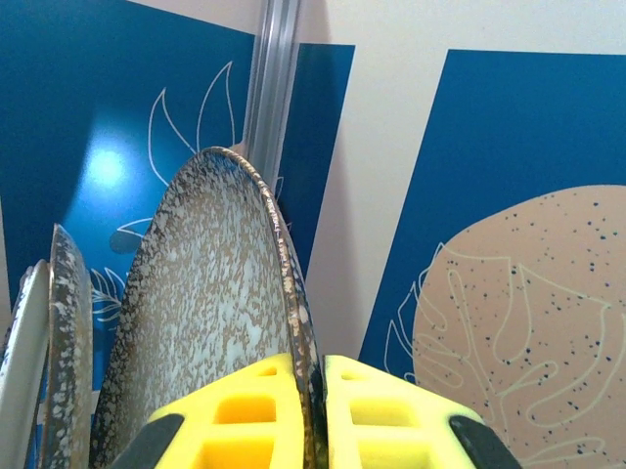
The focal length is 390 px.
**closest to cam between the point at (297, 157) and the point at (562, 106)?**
point at (562, 106)

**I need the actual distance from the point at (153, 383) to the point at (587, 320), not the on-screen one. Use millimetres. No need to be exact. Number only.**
256

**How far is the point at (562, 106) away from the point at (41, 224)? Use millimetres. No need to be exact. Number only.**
483

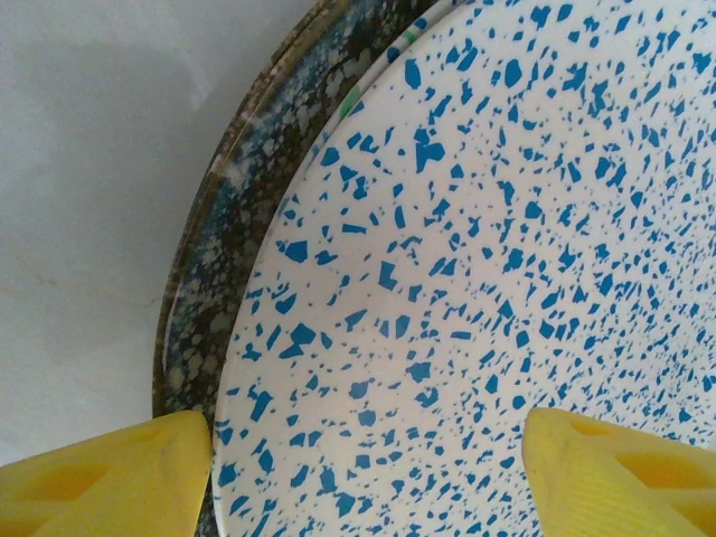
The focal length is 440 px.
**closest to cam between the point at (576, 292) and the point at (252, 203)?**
point at (252, 203)

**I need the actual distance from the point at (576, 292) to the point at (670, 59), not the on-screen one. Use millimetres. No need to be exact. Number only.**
75

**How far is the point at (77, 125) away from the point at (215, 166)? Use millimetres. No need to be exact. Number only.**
37

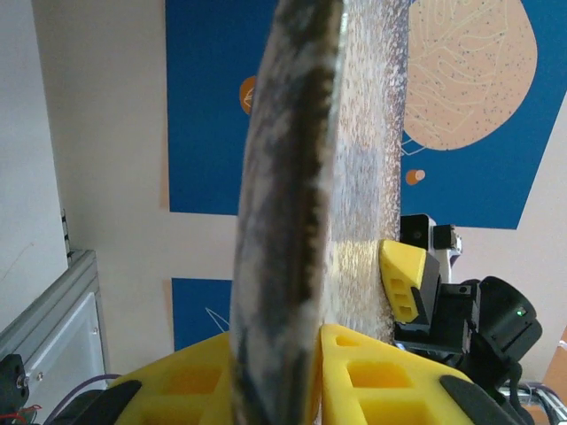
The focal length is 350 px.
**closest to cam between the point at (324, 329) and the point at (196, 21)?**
point at (324, 329)

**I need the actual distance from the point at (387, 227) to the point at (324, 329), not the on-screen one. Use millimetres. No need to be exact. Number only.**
197

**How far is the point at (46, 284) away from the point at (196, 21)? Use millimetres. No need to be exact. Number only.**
397

